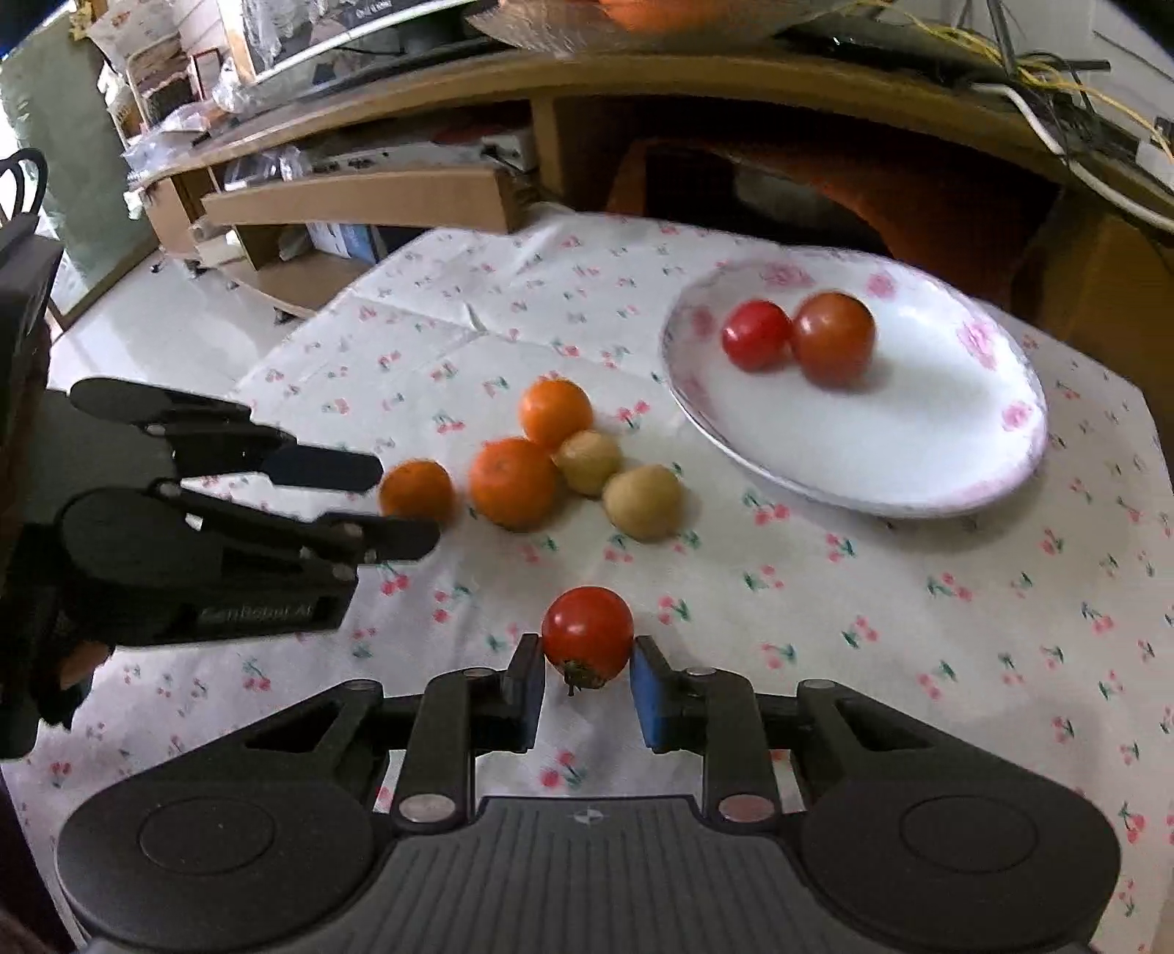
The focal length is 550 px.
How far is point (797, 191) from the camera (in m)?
0.356
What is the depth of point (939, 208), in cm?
32.4
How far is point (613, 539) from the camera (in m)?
0.215
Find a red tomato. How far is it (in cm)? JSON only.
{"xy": [587, 633], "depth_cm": 13.9}
